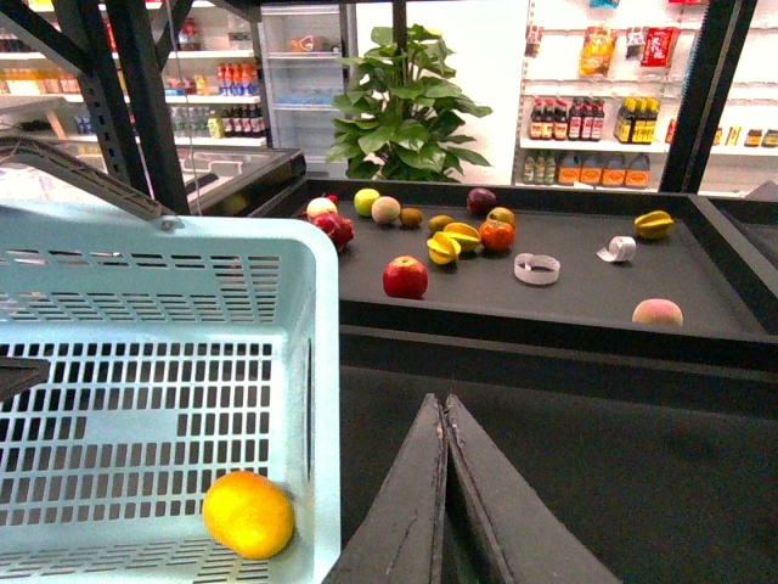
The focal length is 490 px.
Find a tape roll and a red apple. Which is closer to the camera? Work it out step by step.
Tape roll: pixel (535, 269), depth: about 113.9 cm
Red apple: pixel (404, 278), depth: about 103.1 cm
Compare the depths: 103.1 < 113.9
Closer to the camera: red apple
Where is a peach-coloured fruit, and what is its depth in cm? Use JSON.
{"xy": [657, 312], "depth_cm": 88.4}
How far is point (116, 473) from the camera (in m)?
0.480
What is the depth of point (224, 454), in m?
0.501
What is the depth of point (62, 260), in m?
0.386
